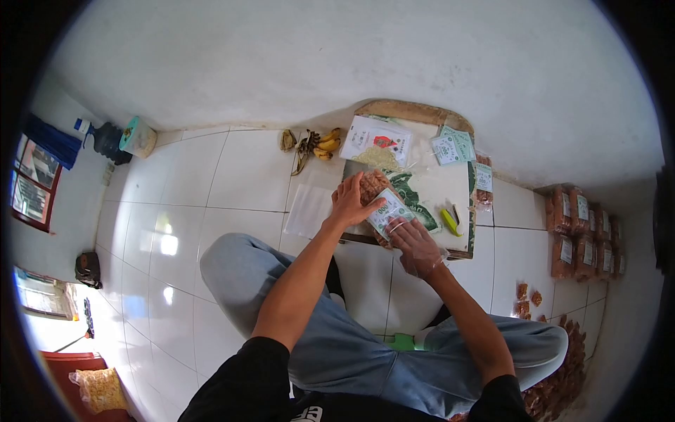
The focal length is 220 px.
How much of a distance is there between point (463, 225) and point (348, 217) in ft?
1.04

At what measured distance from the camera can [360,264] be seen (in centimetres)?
70.4

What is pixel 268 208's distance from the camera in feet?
2.59

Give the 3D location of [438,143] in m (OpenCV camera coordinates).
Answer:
(0.291, -0.227, 0.568)

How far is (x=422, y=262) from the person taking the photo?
1.485 feet

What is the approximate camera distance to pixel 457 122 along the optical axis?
54.5 cm

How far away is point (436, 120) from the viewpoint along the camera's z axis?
1.884ft

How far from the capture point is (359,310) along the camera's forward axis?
67.8 centimetres

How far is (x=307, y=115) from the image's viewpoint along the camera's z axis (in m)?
0.77

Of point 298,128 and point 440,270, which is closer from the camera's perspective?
point 440,270

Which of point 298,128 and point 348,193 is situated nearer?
point 348,193

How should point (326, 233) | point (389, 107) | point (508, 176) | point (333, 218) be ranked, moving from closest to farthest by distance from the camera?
point (326, 233)
point (333, 218)
point (389, 107)
point (508, 176)

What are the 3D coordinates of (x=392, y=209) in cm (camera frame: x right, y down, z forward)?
(12.4, -2.3, 51.2)

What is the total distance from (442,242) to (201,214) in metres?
0.97

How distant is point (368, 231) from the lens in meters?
0.56

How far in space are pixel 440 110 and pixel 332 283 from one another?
2.005 ft

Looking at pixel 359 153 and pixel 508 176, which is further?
pixel 508 176

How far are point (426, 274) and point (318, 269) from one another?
249 mm

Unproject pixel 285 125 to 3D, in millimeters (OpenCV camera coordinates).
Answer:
(-241, -411, 858)

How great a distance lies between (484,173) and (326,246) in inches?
23.74

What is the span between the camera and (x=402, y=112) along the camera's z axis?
585 mm

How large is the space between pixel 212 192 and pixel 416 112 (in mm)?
879

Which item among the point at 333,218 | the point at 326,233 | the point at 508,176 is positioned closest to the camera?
the point at 326,233
